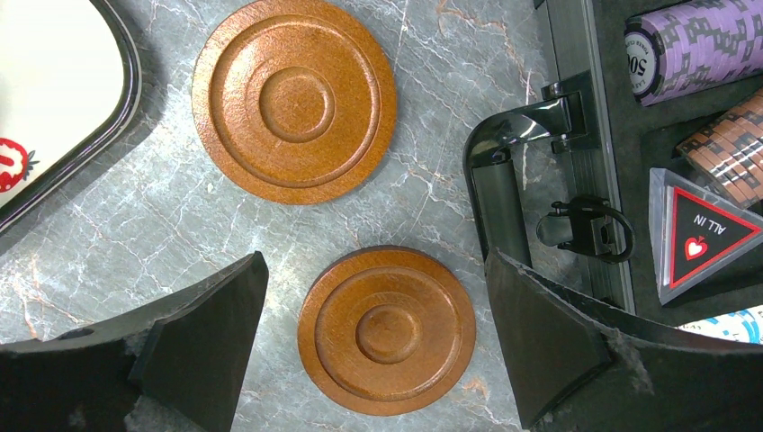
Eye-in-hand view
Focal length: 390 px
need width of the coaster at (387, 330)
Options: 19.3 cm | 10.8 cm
10.8 cm
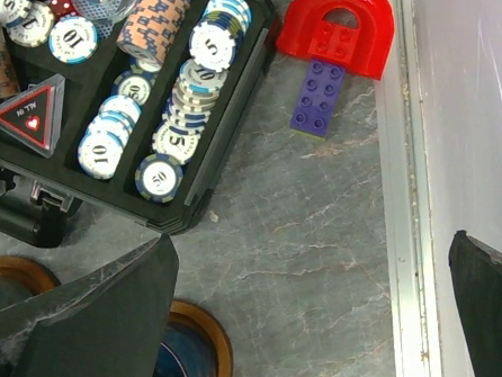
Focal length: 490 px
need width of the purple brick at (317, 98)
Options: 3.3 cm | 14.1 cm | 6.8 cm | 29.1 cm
3.3 cm
